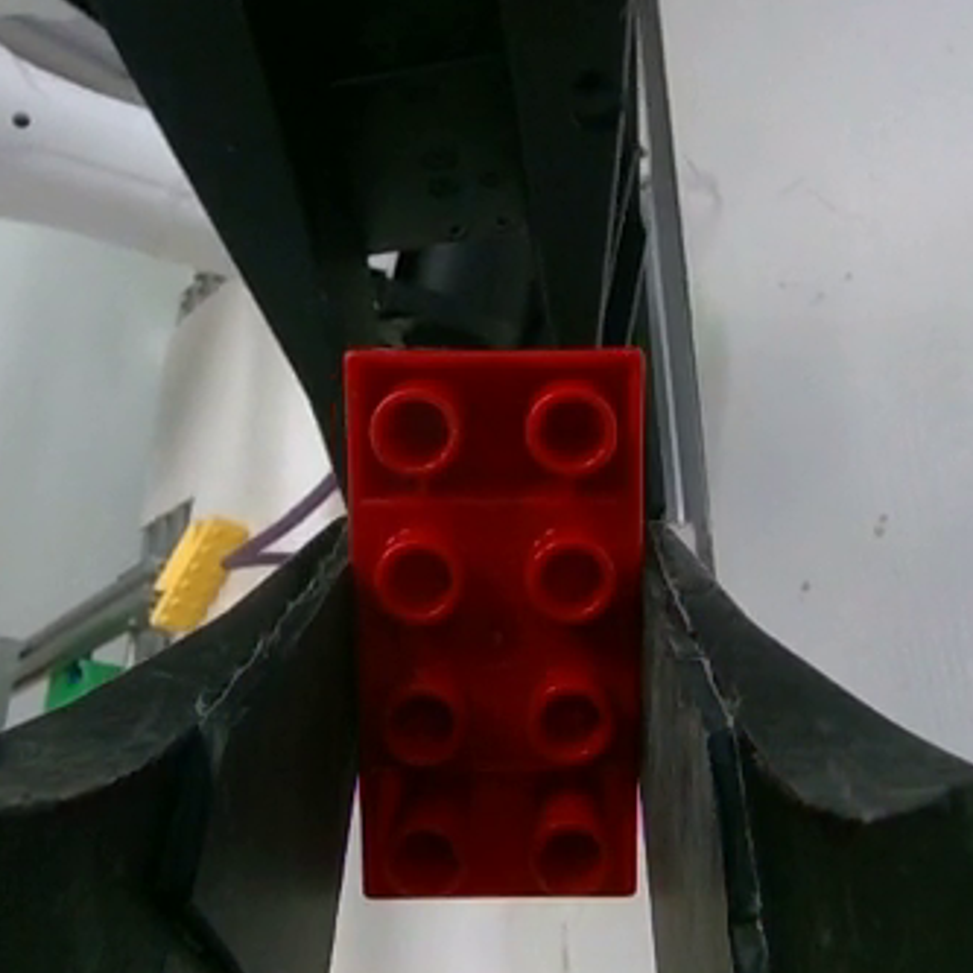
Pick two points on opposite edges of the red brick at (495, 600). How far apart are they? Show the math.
Physical span ≈ 6.1 cm
Endpoints: (495, 352), (495, 895)
Span in the image = 895 - 352 = 543 px
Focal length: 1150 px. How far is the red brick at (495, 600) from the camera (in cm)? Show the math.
Distance from the camera = focal length · physical span / span in the image = 1150 · 6.1 / 543 = 12.9 cm
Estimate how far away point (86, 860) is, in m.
0.058
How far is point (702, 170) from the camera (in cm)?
60.5
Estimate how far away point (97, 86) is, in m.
0.478
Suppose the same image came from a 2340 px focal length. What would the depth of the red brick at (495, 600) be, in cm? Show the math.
Distance from the camera = focal length · physical span / span in the image = 2340 · 6.1 / 543 = 26.3 cm
